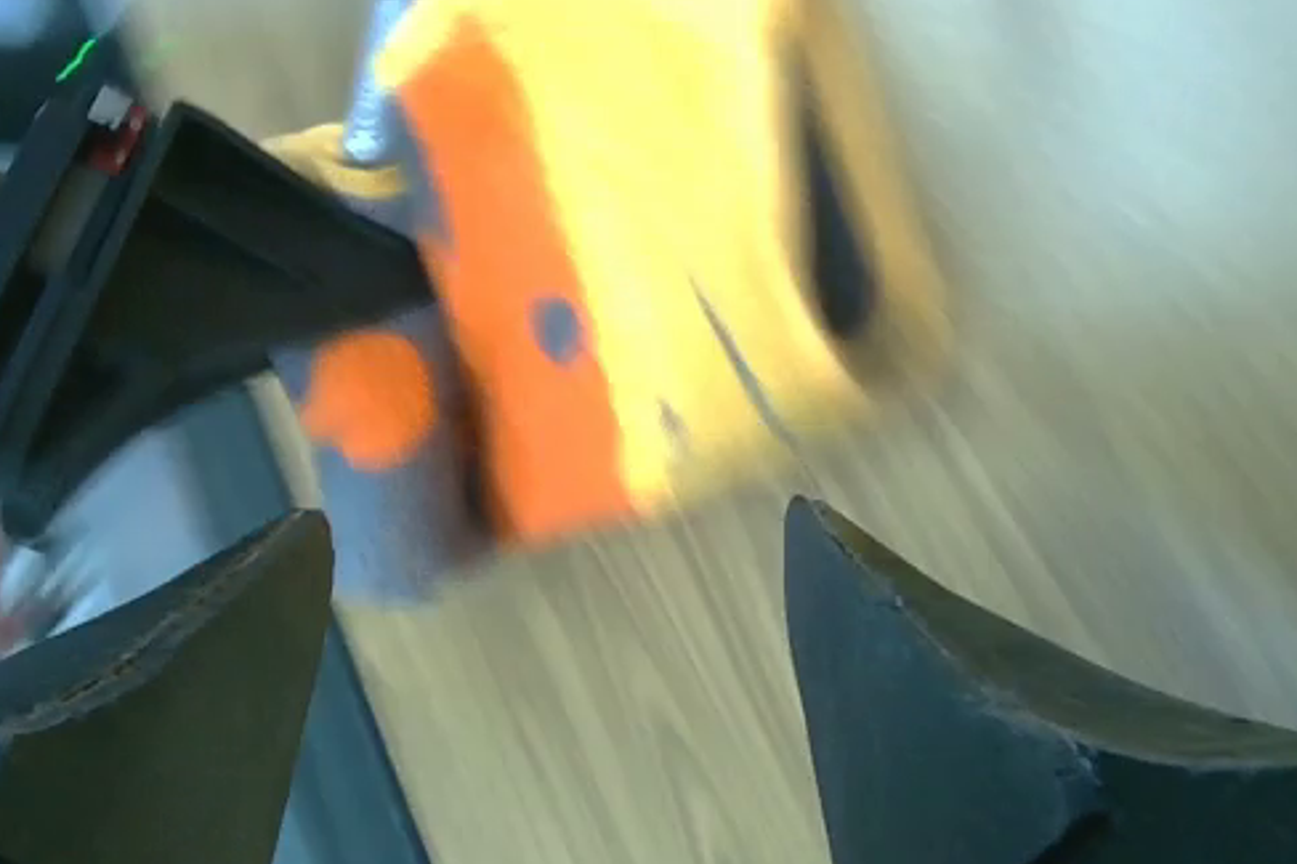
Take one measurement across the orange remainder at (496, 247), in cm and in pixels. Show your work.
Actual size ≈ 12.4 cm
Opposite edges: (446, 44), (568, 531)
Size in pixels = √((568 - 446)² + (531 - 44)²) = 502 px
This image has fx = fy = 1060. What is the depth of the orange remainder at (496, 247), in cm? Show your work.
Distance from the camera = focal length · actual size / size in pixels = 1060 · 12.4 / 502 = 26.2 cm
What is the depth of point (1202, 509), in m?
0.15
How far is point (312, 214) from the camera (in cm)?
27.3
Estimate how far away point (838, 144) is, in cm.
18.8
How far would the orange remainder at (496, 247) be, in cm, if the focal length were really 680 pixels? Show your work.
Distance from the camera = focal length · actual size / size in pixels = 680 · 12.4 / 502 = 16.8 cm
